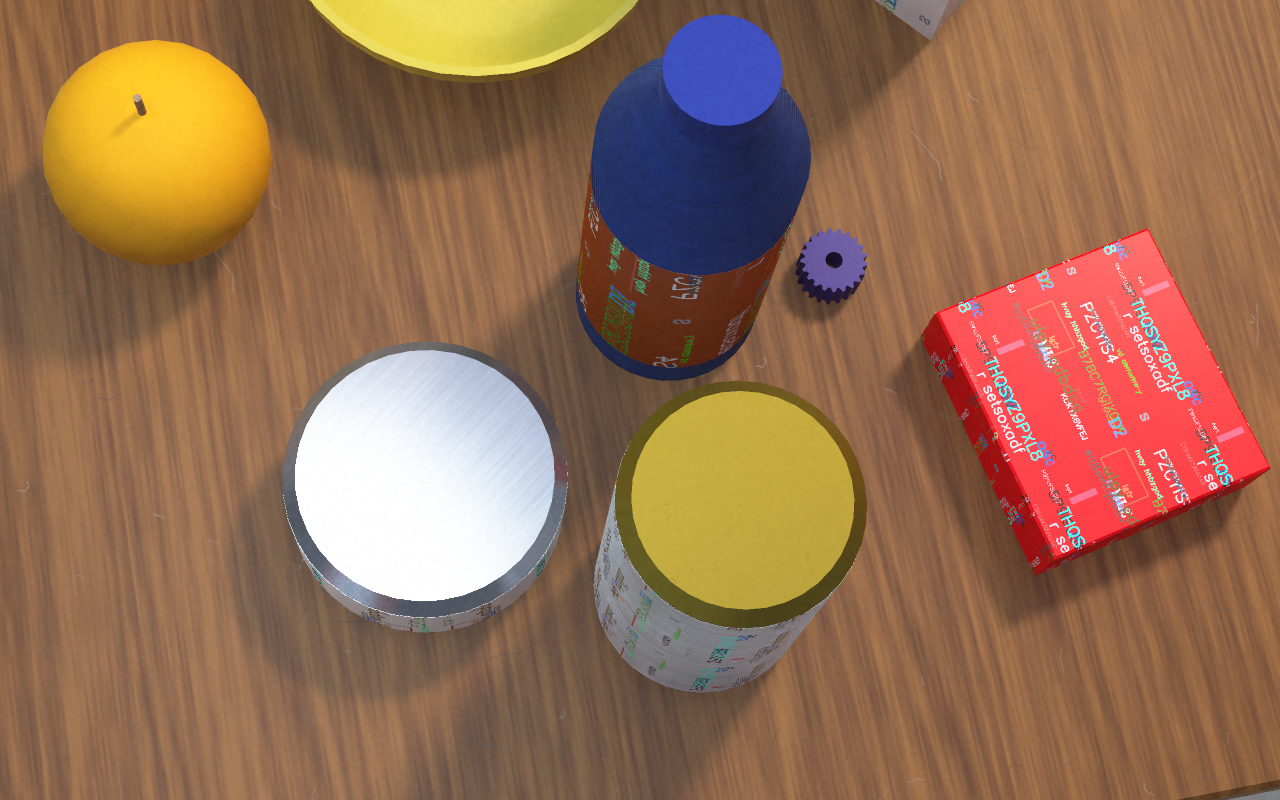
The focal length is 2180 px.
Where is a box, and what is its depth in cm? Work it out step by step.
Position in the image: (1092, 400)
Edge pixels: (1034, 273), (1153, 524)
Size in pixels = sqrt((1153 - 1034)^2 + (524 - 273)^2) = 278 px
Real size ≈ 8.7 cm
Distance = focal length * real size / size in pixels = 2180 * 8.7 / 278 = 68.2 cm
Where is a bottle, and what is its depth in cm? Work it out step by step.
Position in the image: (690, 201)
Edge pixels: (588, 183), (796, 211)
Size in pixels = sqrt((796 - 588)^2 + (211 - 183)^2) = 210 px
Real size ≈ 5.7 cm
Distance = focal length * real size / size in pixels = 2180 * 5.7 / 210 = 59.2 cm
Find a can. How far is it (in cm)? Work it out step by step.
Position in the image: (425, 486)
Edge pixels: (425, 342), (425, 632)
Size in pixels = 632 - 342 = 290 px
Real size ≈ 8.7 cm
Distance = focal length * real size / size in pixels = 2180 * 8.7 / 290 = 65.4 cm
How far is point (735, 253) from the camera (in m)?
0.586
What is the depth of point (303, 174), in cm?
70.8
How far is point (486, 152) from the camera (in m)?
0.714
